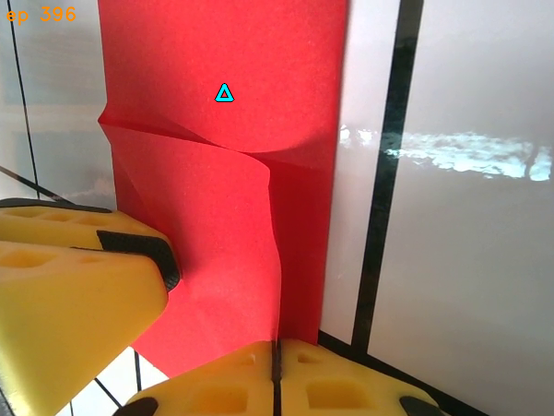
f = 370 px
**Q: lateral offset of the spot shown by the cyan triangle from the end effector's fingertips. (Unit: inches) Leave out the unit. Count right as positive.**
-0.5

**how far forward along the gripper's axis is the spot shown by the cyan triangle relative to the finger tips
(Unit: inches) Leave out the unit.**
1.0

